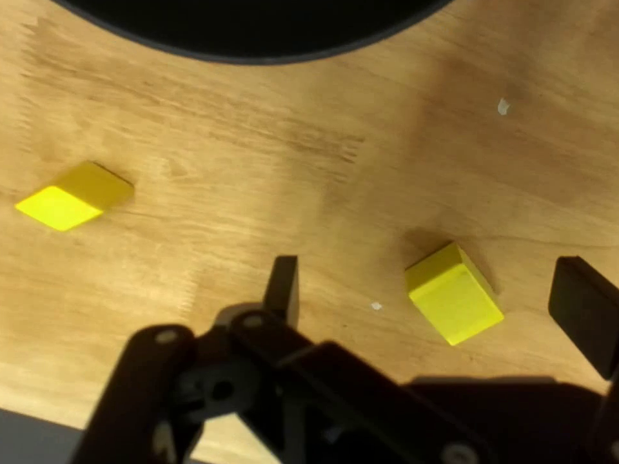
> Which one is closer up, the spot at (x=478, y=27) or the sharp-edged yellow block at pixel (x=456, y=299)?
The spot at (x=478, y=27), by the look of it.
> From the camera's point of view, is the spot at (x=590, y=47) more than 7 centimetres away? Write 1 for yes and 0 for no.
1
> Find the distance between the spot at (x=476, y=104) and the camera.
Around 18.1 centimetres.
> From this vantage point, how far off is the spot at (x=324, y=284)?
I'd estimate 22.7 centimetres.
